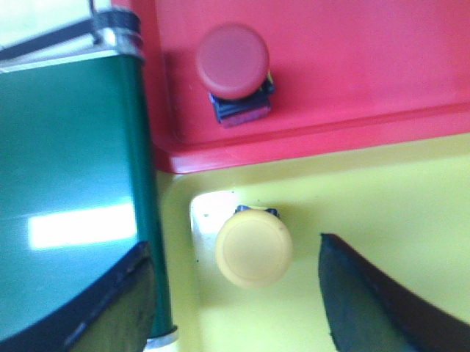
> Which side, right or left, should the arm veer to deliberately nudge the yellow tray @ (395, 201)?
right
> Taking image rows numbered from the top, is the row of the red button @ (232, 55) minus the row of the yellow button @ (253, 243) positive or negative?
negative
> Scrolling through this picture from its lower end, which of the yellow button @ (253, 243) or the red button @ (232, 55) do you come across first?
the yellow button
